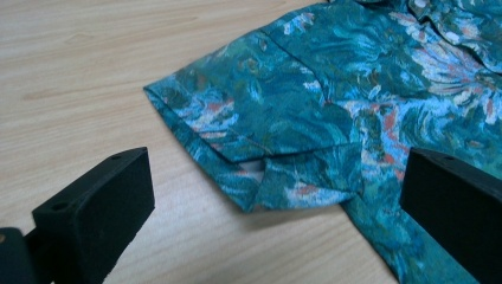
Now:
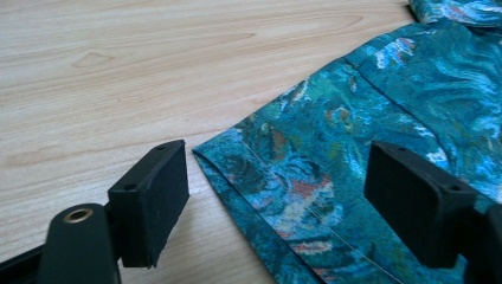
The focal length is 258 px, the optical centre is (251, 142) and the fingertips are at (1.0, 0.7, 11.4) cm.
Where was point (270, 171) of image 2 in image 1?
[193, 97]
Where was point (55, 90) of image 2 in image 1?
[53, 57]
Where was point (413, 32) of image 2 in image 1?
[316, 8]
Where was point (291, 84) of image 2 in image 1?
[219, 48]
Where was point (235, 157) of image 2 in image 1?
[169, 89]
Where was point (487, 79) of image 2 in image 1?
[366, 38]
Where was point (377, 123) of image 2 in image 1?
[277, 69]
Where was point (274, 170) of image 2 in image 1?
[196, 97]
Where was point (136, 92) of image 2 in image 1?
[108, 57]
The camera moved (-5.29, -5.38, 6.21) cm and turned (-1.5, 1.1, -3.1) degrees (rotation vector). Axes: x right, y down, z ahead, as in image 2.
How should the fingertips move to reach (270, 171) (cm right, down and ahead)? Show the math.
Same point in image 1: (193, 97)
Lens distortion: small
Corrected for the turn = (193, 97) rotated by (1.5, -1.1, 3.1) degrees = (190, 87)
Disparity in y = 87 - 171 = -84 px
Pixels from centre = 87 - 142 = -55 px
Depth = (focal length × move down - pixels from centre × move ahead) / disparity = (258 × (-5.38) - (-55) × 6.21) / (-84) = (-1388.04 - (-341.55)) / (-84) = -1046.49 / (-84) = 12.5 cm
Right of the camera = (x - centre x) × depth / focal length = (270 - 251) × 12.5 / 258 = 0.9 cm
Down from the camera = (y - centre y) × depth / focal length = (171 - 142) × 12.5 / 258 = 1.4 cm
Offset = (right, down, depth) - fingertips = (0.9, 1.4, 12.5) - (1.0, 0.7, 11.4) = (-0.1, 0.7, 1.1) cm
Between the fingers? maybe
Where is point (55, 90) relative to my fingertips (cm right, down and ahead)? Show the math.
Same point in image 1: (53, 57)
Lens distortion: small
Corrected for the turn = (53, 57) rotated by (1.5, -1.1, 3.1) degrees = (48, 37)
Disparity in y = 37 - 90 = -53 px
Pixels from centre = 37 - 142 = -105 px
Depth = (focal length × move down - pixels from centre × move ahead) / disparity = (258 × (-5.38) - (-105) × 6.21) / (-53) = (-1388.04 - (-652.05)) / (-53) = -735.99 / (-53) = 13.9 cm
Right of the camera = (x - centre x) × depth / focal length = (55 - 251) × 13.9 / 258 = -10.6 cm
Down from the camera = (y - centre y) × depth / focal length = (90 - 142) × 13.9 / 258 = -2.8 cm
Offset = (right, down, depth) - fingertips = (-10.6, -2.8, 13.9) - (1.0, 0.7, 11.4) = (-11.6, -3.5, 2.5) cm
Between the fingers? no
